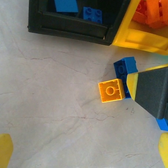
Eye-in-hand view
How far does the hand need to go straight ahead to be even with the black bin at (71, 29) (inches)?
5.6 inches
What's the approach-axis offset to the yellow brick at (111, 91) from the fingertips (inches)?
5.1 inches
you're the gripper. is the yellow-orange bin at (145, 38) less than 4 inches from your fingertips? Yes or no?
no
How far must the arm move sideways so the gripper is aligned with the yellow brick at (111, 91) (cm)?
right by 4.1 centimeters
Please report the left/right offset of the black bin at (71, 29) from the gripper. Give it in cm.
left by 1.7 centimeters
